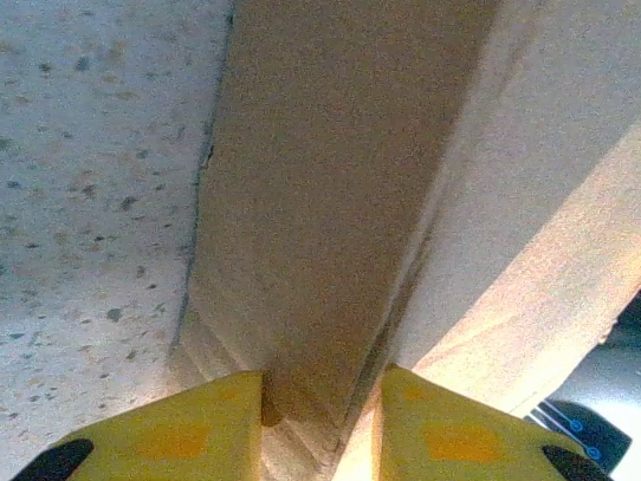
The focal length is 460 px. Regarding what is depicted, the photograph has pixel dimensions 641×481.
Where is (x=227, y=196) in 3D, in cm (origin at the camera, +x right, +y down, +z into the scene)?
(-1.8, -0.9, 9.1)

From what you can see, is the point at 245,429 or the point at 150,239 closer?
the point at 245,429

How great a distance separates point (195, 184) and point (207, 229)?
1.0 cm

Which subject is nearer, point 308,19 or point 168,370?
point 308,19

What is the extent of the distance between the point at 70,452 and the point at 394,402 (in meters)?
0.048

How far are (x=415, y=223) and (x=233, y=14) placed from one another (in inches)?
2.02

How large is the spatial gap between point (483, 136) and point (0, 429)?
0.112 meters

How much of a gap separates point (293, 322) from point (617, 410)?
0.818 m

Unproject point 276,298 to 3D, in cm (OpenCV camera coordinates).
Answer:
(-0.8, 1.1, 8.4)

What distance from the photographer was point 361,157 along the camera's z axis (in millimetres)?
65

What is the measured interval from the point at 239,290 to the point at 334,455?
3.6 centimetres

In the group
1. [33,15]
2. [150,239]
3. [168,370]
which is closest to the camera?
[33,15]

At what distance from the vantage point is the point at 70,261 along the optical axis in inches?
3.43

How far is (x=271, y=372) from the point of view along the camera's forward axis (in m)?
0.091

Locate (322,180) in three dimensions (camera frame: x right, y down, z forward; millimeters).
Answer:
(0, -9, 71)

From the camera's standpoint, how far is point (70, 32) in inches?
2.59

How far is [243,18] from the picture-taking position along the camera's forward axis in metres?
0.078

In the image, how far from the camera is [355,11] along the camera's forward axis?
0.060 m

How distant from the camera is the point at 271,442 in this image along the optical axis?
0.096 metres

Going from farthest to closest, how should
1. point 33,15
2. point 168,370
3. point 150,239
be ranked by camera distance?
point 168,370
point 150,239
point 33,15

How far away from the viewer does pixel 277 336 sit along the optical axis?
0.285 ft

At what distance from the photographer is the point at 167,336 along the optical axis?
117 mm

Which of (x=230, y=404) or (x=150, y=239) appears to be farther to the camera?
(x=150, y=239)
